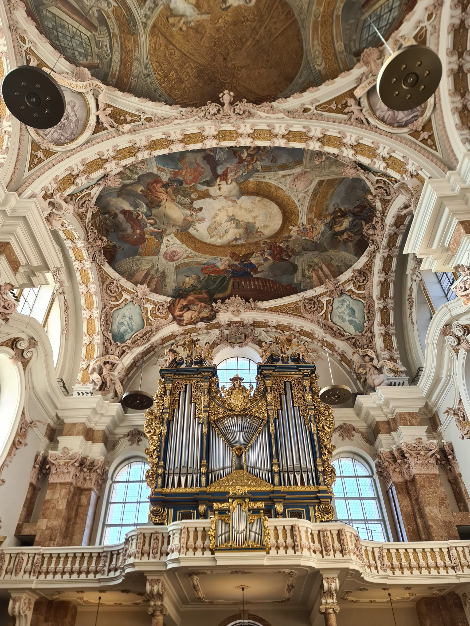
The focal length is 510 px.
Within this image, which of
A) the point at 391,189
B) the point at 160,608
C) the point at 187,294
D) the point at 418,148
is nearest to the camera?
the point at 160,608

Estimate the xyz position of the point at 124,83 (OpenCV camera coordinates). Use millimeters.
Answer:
(-2632, -5492, 12102)

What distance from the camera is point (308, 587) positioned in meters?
10.2

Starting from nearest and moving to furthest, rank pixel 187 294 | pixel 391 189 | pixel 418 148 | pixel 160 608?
1. pixel 160 608
2. pixel 418 148
3. pixel 391 189
4. pixel 187 294

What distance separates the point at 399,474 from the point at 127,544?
6.92 metres

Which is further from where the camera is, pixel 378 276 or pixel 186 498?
pixel 378 276

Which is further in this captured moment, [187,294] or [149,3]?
[187,294]

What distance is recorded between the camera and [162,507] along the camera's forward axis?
10781 mm

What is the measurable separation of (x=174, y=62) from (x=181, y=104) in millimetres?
932

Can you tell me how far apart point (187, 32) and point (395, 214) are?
693 centimetres

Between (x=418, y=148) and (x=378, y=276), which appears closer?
(x=418, y=148)

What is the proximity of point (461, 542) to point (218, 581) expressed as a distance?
4.93m

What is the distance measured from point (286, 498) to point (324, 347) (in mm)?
6351

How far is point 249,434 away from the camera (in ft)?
39.2

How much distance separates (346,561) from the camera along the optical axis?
916 cm

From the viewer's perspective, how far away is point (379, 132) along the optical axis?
11703 mm

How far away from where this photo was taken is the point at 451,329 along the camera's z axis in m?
11.5

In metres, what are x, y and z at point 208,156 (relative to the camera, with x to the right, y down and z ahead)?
(-0.73, -4.23, 13.66)

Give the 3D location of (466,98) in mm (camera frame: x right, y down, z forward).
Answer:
(4755, -4407, 10414)

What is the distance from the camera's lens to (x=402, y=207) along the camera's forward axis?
13273 millimetres

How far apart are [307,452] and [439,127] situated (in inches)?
305

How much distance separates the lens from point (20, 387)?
1169cm

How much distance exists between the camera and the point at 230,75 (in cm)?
1234
